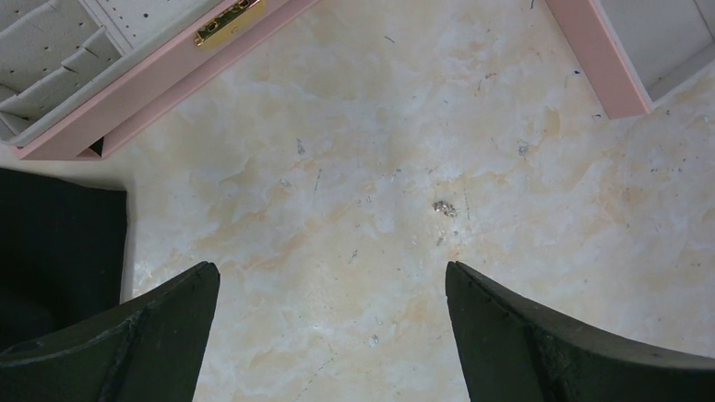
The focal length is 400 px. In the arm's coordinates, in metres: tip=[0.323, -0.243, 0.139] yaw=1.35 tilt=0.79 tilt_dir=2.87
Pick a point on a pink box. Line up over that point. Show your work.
Pink box: pixel (162, 88)
Going straight down, the gripper lands at: (319, 235)
Offset right in the picture ≈ -0.085 m
Offset up in the picture ≈ 0.085 m
Picture right, in the arm's axes = (cos(yaw), sin(yaw)) = (cos(1.35), sin(1.35)) = (0.219, 0.976)
Picture up, in the arm's axes = (-sin(yaw), cos(yaw)) = (-0.976, 0.219)
Move = offset right × picture right + offset up × picture up = -0.085 × (0.219, 0.976) + 0.085 × (-0.976, 0.219) = (-0.102, -0.064) m
Target = tip + move = (0.323, -0.243) + (-0.102, -0.064) = (0.221, -0.307) m
Distance to move = √((-0.102)² + (-0.064)²) = 0.120 m
Lined up before the move (within 0.02 m)? 0.120 ≥ 0.02, so no
